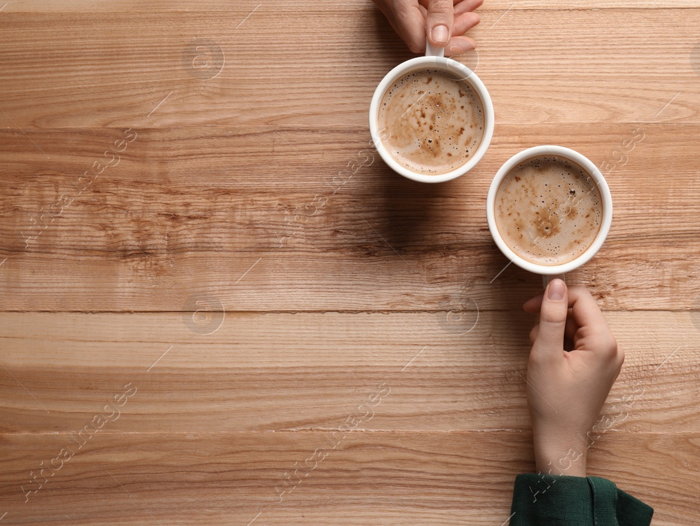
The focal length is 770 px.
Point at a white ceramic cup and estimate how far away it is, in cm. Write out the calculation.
Pixel: (457, 73)
Edge pixels: (426, 181), (437, 48)
Span in the image = √((437 − 426)² + (181 − 48)²) = 133 px
Real span ≈ 9.3 cm
Depth = focal length × real span / span in the image = 770 × 9.3 / 133 = 53.8 cm
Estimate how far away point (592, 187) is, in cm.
53.6
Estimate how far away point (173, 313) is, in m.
0.584
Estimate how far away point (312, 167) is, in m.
0.590
